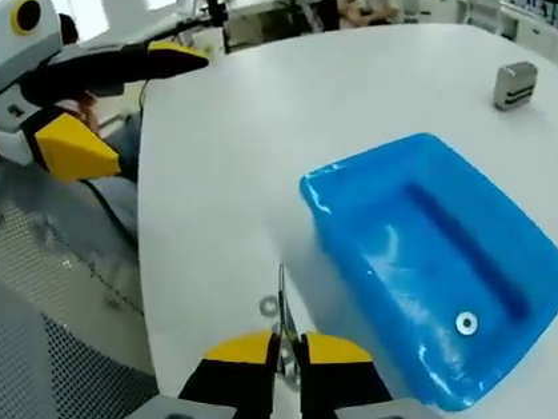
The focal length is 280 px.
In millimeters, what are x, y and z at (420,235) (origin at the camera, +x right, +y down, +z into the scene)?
(108, 21, 195)

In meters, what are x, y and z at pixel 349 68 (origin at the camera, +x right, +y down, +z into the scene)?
(0.124, -0.248, 0.441)

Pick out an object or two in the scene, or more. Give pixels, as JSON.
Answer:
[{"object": "tweezers", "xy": [280, 306]}]

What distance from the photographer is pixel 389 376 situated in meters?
0.14

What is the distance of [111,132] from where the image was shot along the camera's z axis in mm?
827

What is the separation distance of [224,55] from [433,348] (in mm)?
648

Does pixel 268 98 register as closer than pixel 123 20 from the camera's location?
Yes

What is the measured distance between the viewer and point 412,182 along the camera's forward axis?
0.22m

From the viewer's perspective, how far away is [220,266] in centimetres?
21.1

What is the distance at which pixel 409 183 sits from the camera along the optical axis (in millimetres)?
220

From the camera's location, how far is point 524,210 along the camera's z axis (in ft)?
0.62

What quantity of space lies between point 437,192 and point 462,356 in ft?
0.43

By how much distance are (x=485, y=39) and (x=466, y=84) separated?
0.53m

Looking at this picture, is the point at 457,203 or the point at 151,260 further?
the point at 151,260

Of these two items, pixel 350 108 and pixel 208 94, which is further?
pixel 208 94

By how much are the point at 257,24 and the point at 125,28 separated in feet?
6.87

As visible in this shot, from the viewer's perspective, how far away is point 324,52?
51.7 cm

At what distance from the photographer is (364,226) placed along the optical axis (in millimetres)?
209
